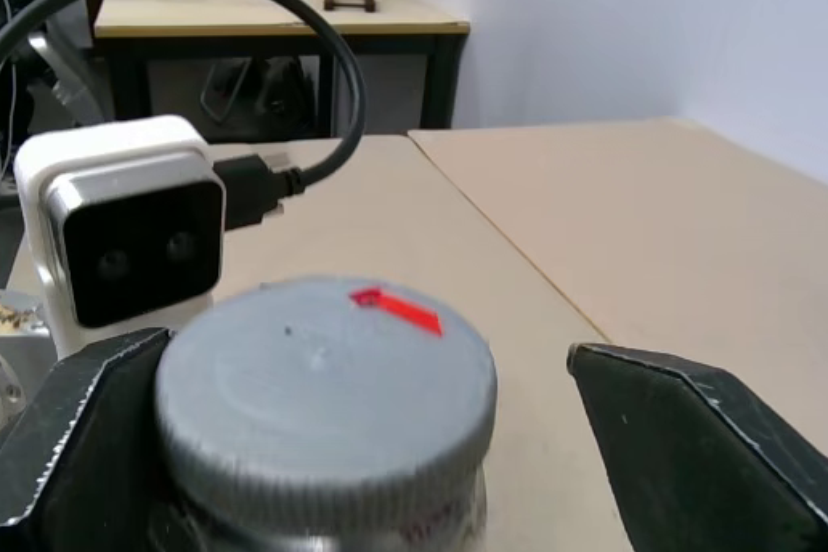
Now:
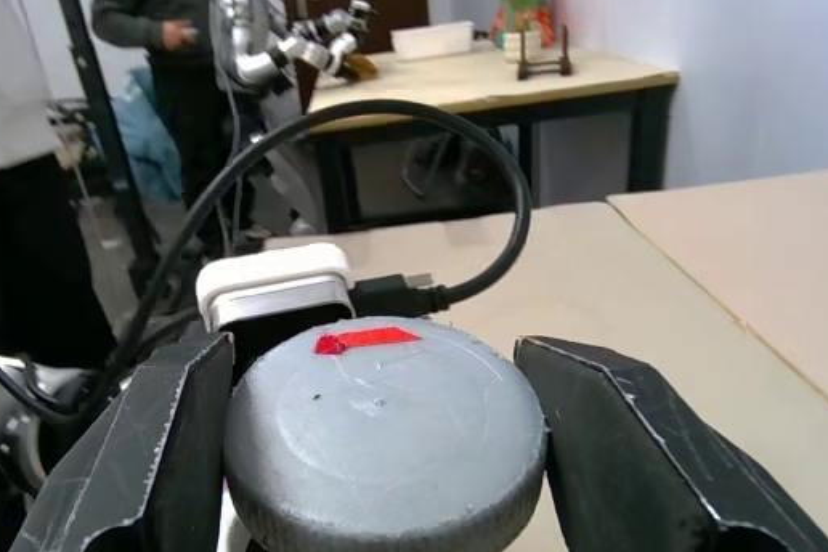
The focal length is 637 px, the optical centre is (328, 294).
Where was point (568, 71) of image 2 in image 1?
[372, 8]
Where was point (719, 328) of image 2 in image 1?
[507, 258]
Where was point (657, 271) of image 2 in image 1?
[453, 205]
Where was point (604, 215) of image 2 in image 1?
[404, 148]
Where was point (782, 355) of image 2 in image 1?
[557, 284]
